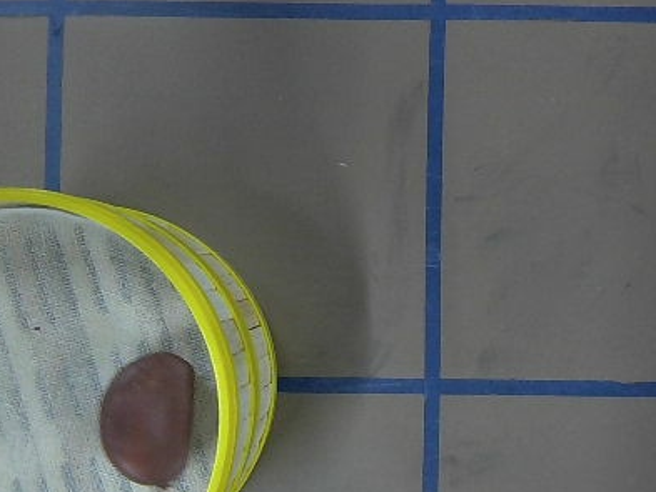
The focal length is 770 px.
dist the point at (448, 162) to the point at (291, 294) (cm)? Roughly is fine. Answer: 13 cm
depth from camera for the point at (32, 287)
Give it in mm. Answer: 420 mm
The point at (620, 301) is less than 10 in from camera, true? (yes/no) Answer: no
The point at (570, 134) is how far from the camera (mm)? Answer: 478 mm
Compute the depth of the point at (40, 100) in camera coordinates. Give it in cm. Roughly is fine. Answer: 51 cm
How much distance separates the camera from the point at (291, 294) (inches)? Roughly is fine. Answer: 19 in
